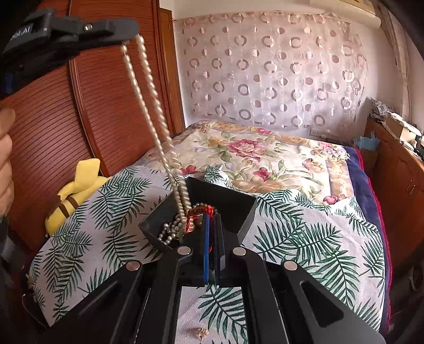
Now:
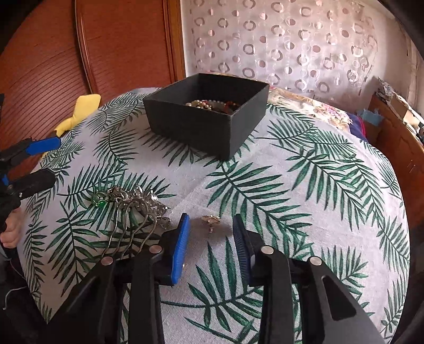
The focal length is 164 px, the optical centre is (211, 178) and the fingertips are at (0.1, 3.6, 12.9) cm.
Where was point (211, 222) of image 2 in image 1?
[201, 334]
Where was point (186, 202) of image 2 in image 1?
[185, 316]
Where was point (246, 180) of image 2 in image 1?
[229, 301]
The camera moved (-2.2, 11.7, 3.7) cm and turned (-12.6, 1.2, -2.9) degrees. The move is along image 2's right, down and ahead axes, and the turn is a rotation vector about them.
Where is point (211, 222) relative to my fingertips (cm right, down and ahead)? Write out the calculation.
Same point in image 1: (201, 334)
Lens distortion: too large to triangulate
Depth by eye ≈ 13.1 cm
Right of the camera = (x − centre x) × depth / focal length = (211 − 211) × 13.1 / 164 = 0.0 cm
Down from the camera = (y − centre y) × depth / focal length = (222 − 178) × 13.1 / 164 = 3.5 cm
From the fingertips = (right, down, depth) − fingertips = (0.0, 3.5, 13.1) − (0.1, 3.6, 12.9) = (-0.1, -0.1, 0.2) cm
If I closed now, would that point be between the fingertips? yes
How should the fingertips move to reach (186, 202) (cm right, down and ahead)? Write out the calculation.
Same point in image 1: (185, 316)
Lens distortion: too large to triangulate
Depth by eye ≈ 14.6 cm
Right of the camera = (x − centre x) × depth / focal length = (186 − 211) × 14.6 / 164 = -2.2 cm
Down from the camera = (y − centre y) × depth / focal length = (202 − 178) × 14.6 / 164 = 2.1 cm
From the fingertips = (right, down, depth) − fingertips = (-2.2, 2.1, 14.6) − (0.1, 3.6, 12.9) = (-2.3, -1.5, 1.7) cm
If I closed now, would that point be between the fingertips? no
